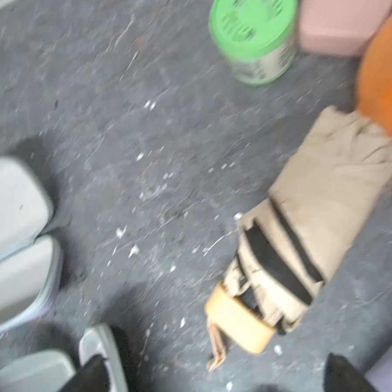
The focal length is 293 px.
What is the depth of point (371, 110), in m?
0.216
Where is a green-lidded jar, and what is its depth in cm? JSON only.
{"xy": [254, 24], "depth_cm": 22.2}
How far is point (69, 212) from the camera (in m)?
0.321
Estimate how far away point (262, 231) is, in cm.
19.9
